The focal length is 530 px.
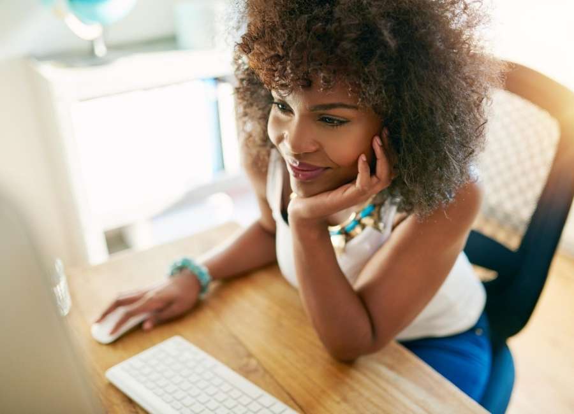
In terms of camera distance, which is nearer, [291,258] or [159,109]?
[291,258]

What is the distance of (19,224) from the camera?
386mm

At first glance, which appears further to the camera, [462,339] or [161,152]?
[161,152]

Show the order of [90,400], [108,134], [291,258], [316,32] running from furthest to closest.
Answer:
[108,134], [291,258], [316,32], [90,400]

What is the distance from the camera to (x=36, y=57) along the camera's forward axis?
213 cm

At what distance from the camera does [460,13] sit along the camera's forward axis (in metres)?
0.76

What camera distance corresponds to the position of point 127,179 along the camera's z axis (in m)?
2.24

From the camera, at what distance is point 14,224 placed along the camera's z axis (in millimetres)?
384

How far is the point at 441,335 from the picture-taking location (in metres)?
1.06

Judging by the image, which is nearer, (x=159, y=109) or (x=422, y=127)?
(x=422, y=127)

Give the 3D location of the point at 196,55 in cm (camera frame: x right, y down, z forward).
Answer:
(-36, -60, 211)

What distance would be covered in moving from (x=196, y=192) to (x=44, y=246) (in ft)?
6.52

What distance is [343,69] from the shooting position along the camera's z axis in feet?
2.39

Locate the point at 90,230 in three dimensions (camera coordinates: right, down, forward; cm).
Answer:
(-79, 10, 212)

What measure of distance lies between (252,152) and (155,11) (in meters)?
1.50

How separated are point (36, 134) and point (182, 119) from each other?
601 mm

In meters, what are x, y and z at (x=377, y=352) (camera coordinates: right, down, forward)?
(0.15, 0.25, 0.90)

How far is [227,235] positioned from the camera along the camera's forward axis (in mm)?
1272

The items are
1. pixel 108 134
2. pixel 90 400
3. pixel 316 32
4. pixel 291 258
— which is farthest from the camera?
pixel 108 134

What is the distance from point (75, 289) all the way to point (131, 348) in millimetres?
231

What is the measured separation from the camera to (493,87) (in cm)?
84

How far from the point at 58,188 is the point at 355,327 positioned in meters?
1.81

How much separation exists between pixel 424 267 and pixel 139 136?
159cm
